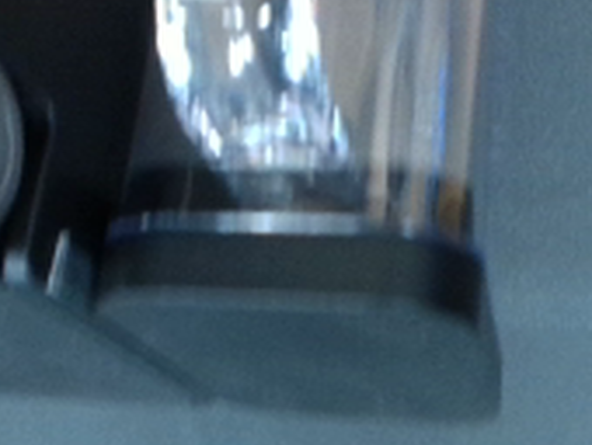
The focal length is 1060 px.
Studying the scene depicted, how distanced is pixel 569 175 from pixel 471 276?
22.9 cm

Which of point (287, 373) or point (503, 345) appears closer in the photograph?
point (287, 373)

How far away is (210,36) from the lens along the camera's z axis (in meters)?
0.177

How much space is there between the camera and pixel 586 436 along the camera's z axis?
0.375m

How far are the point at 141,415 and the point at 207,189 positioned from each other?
232 mm

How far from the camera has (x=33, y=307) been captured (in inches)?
8.27

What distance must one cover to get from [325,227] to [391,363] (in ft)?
0.152

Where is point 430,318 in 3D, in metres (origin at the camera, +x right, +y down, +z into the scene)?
(0.024, 0.017, 0.193)

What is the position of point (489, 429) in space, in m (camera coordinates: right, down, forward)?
(0.069, 0.074, 0.384)

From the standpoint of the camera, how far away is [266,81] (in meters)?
0.181

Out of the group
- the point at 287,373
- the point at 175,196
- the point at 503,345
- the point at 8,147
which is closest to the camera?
the point at 8,147

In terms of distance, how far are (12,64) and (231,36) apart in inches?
1.57

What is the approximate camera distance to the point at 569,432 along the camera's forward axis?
14.85 inches

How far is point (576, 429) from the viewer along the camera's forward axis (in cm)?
37.7

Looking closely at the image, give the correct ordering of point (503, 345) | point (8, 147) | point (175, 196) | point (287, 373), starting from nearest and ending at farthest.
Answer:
point (8, 147), point (175, 196), point (287, 373), point (503, 345)

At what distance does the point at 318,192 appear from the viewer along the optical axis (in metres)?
0.197

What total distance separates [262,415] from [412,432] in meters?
0.057

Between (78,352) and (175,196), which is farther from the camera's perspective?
(78,352)

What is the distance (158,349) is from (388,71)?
85 millimetres

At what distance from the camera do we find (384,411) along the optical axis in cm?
28.4

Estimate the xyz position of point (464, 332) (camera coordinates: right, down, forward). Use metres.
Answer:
(0.031, 0.020, 0.197)

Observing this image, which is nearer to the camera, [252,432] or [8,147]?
[8,147]

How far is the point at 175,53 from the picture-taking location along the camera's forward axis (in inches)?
7.06
